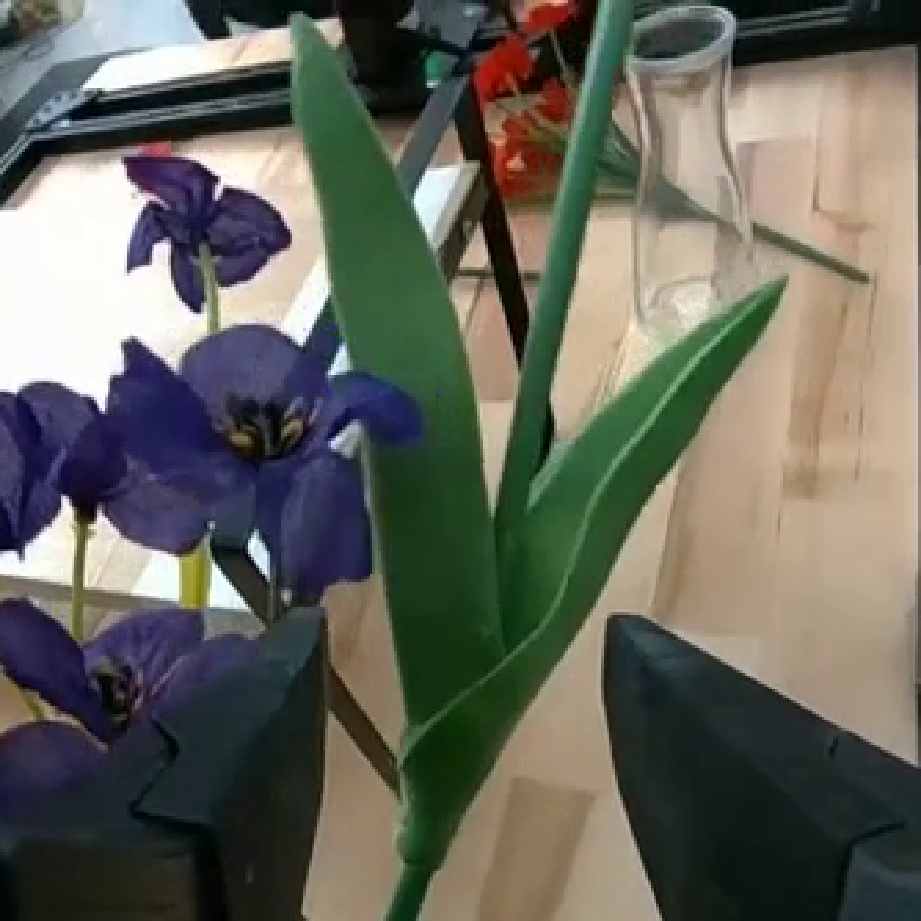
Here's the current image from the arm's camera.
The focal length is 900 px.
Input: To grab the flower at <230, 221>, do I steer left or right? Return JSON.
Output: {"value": "left"}
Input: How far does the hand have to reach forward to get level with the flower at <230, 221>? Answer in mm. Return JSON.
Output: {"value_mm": 74}
